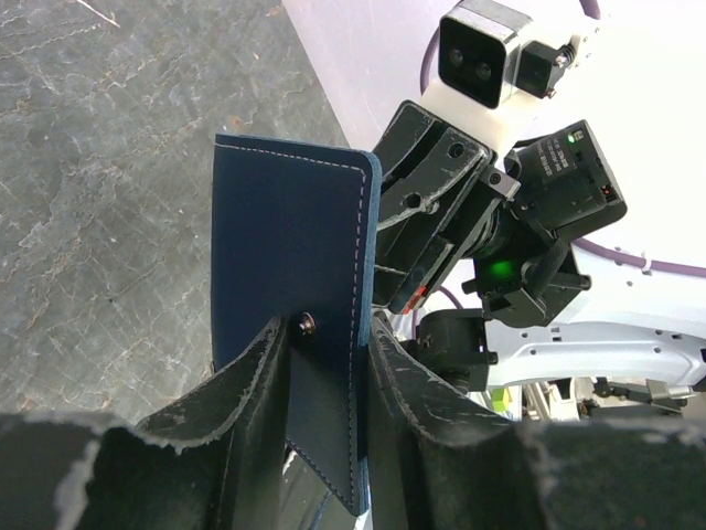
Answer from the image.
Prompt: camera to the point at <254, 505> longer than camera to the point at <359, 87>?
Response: No

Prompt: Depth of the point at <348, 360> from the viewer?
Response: The estimated depth of the point at <348, 360> from the camera is 5.0 inches.

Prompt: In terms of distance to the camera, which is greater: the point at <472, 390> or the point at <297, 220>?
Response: Of the point at <472, 390> and the point at <297, 220>, the more remote from the camera is the point at <472, 390>.

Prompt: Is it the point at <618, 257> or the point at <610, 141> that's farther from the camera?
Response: In this photo, of the point at <618, 257> and the point at <610, 141>, the more distant one is the point at <610, 141>.

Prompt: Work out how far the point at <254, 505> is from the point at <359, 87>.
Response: The vector from the point at <254, 505> to the point at <359, 87> has a length of 28.1 inches.

